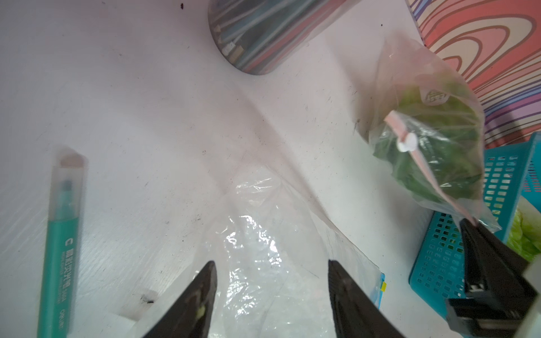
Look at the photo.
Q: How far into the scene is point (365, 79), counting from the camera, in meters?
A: 0.270 meters
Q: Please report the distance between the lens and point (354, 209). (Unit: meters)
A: 0.281 meters
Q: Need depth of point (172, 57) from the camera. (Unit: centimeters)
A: 16.3 centimeters
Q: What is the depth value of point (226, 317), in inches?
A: 8.1 inches
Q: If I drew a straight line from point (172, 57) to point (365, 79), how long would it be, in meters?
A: 0.246 meters
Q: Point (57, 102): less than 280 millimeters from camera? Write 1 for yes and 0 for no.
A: 1
